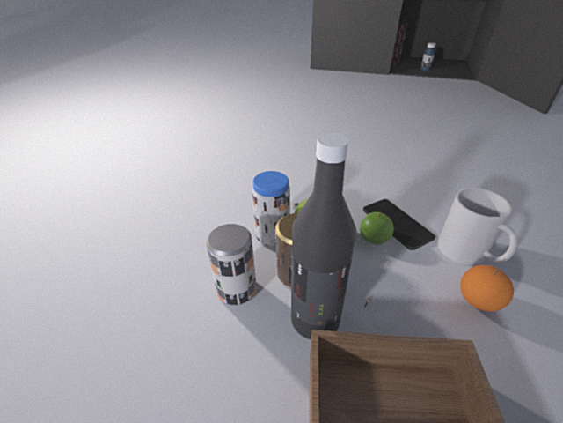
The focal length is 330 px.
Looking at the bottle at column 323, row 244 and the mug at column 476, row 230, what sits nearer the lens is the bottle.
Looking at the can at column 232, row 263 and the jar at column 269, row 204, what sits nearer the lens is the can.
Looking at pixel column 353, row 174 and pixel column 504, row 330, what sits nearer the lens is pixel column 504, row 330.
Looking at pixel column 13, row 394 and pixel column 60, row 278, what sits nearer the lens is pixel column 13, row 394.
